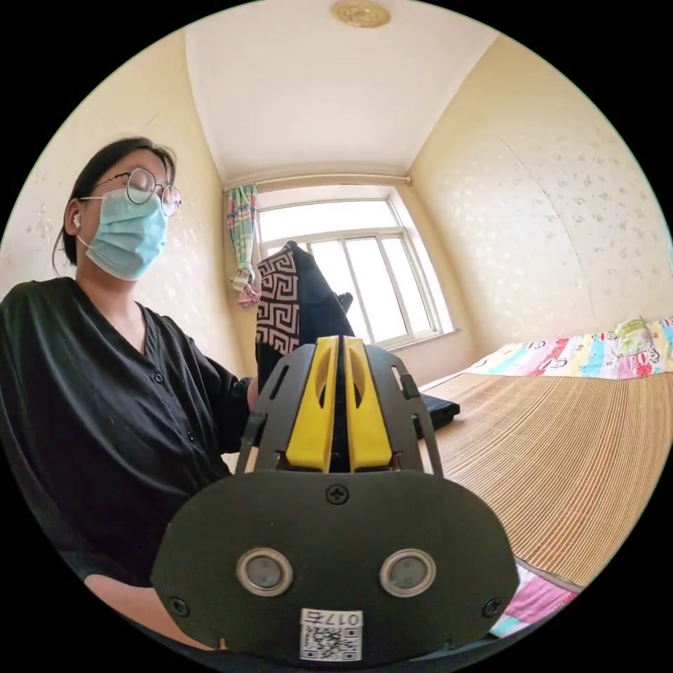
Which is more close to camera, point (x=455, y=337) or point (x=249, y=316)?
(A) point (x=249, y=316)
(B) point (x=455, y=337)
(A) point (x=249, y=316)
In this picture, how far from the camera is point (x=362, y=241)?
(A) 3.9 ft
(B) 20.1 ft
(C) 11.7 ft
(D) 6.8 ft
(D) 6.8 ft
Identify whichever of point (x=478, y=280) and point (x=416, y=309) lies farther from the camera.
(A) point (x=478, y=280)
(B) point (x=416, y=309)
(B) point (x=416, y=309)
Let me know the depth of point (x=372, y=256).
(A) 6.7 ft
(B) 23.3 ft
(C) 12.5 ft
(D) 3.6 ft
(A) 6.7 ft
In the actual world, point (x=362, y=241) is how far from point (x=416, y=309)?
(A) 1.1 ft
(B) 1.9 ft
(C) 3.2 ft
(C) 3.2 ft
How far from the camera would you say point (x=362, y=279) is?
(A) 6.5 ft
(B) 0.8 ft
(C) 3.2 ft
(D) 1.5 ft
(A) 6.5 ft
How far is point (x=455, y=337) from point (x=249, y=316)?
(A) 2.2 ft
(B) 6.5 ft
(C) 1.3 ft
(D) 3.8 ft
(B) 6.5 ft
